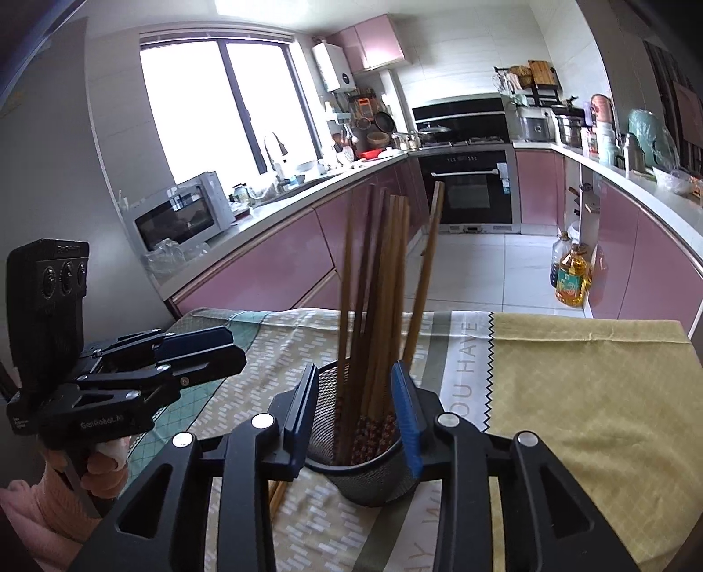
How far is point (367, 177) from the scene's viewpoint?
1.532m

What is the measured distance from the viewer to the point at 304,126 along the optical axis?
6.505 ft

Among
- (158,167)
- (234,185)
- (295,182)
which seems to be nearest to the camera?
(158,167)

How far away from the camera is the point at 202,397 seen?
0.341m

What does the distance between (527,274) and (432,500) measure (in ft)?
5.831

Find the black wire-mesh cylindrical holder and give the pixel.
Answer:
(364, 474)

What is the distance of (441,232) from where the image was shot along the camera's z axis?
2.354 meters

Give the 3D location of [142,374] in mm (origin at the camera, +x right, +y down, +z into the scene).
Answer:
(-107, 36, 103)

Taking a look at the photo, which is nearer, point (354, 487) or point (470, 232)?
point (354, 487)

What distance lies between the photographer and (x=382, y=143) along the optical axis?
234.0 centimetres

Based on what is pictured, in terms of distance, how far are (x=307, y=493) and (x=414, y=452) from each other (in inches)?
7.52

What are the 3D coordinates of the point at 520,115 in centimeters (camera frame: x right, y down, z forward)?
(154.0, -172.8, 165.3)

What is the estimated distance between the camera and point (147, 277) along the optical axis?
51.2 cm

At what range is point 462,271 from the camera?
1.763 m

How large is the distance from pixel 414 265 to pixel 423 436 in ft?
6.635

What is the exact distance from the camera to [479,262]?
1.802 meters

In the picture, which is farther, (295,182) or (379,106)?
(379,106)

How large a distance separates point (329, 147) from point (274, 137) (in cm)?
96.3
